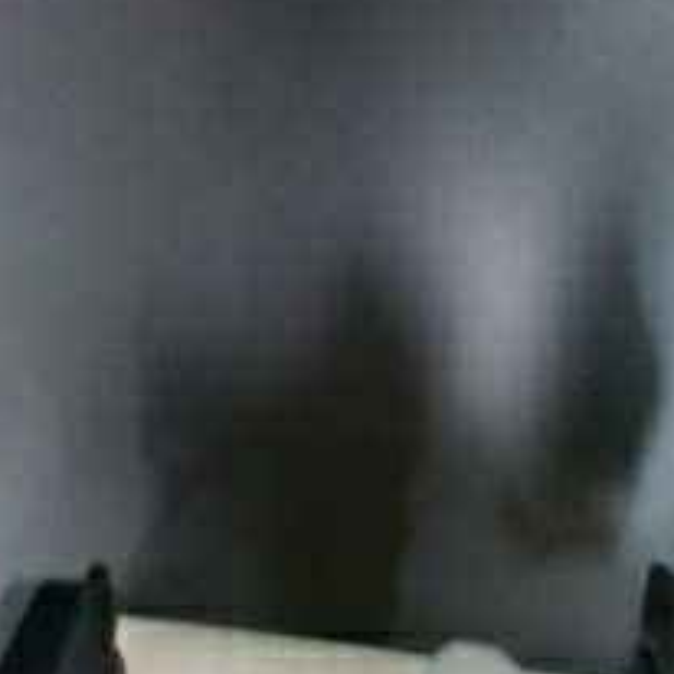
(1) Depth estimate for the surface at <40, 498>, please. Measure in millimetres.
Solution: about 90 mm
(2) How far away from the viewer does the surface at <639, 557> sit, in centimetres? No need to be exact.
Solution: about 10 cm
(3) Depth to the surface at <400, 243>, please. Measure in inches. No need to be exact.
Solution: about 3 in
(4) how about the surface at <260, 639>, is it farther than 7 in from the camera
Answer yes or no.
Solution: no
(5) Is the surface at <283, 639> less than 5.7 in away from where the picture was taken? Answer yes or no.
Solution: yes
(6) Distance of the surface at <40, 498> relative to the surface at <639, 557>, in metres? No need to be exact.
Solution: about 0.11 m
